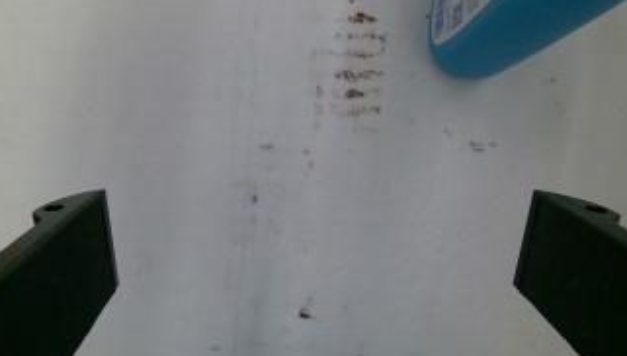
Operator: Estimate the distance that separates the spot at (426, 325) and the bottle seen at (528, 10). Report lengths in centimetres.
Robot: 17.7 cm
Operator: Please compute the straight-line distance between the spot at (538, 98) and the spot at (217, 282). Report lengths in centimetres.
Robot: 22.2 cm
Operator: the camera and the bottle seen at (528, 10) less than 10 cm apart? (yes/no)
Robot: no
